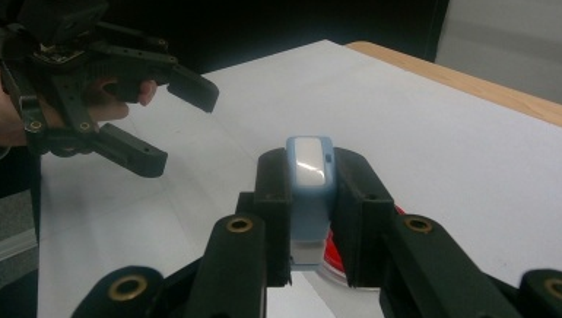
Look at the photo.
camera-to-spot at pixel (326,72) distance (centimeters) = 49.9
distance from camera to the spot at pixel (95,181) (centimeters) = 32.2
the spot at pixel (486,13) z-depth (centimeters) = 139.4
camera range to the spot at pixel (478,263) (centimeters) = 22.2
Distance (the spot at pixel (326,72), the spot at pixel (456,120)) (centimeters) = 20.8
